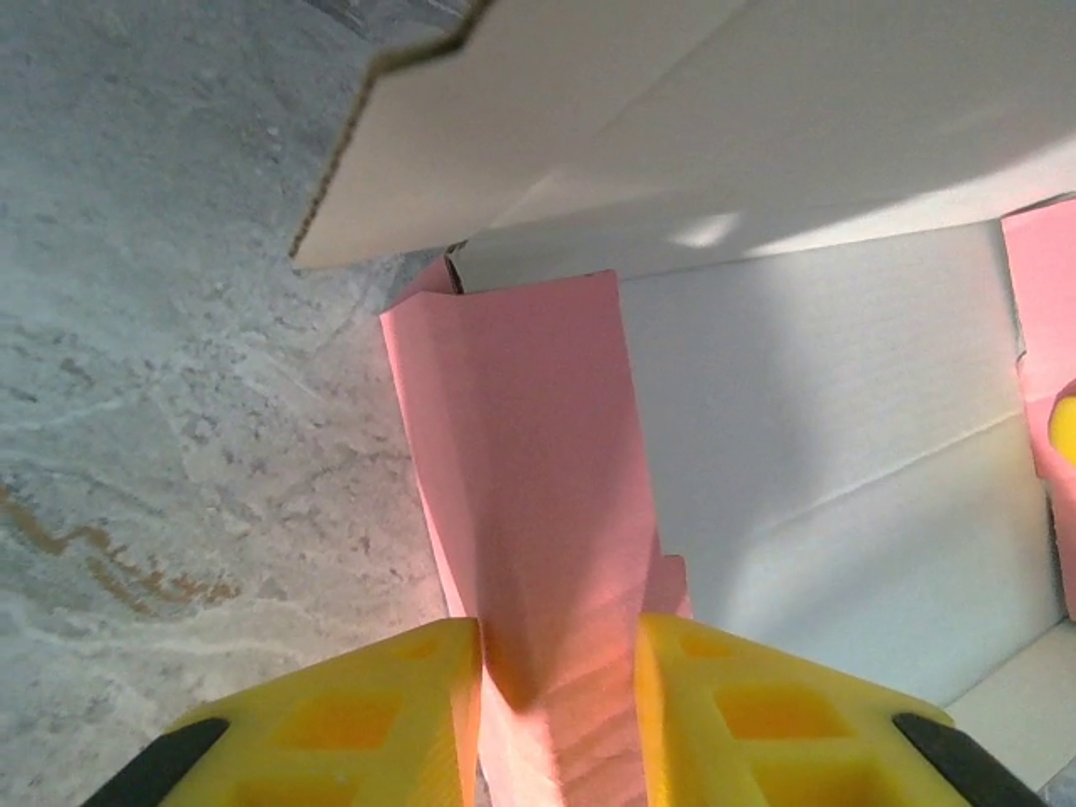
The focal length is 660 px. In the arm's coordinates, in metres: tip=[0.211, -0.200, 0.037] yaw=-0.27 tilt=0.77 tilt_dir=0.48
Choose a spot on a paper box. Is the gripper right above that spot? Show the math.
Paper box: at (861, 503)
Where the gripper would land: (555, 652)
Offset right in the picture ~ 0.115 m
Offset up in the picture ~ 0.011 m
Picture right, in the arm's axes = (cos(yaw), sin(yaw)) = (cos(-0.27), sin(-0.27)) = (0.964, -0.267)
Picture up, in the arm's axes = (-sin(yaw), cos(yaw)) = (0.267, 0.964)
Move = offset right * picture right + offset up * picture up = 0.115 * (0.964, -0.267) + 0.011 * (0.267, 0.964) = (0.114, -0.020) m
Target = tip + move = (0.211, -0.200) + (0.114, -0.020) = (0.325, -0.220) m
Distance to move = sqrt(0.114**2 + (-0.020)**2) = 0.116 m
Lined up (within 0.02 m)? 0.116 >= 0.02, so no
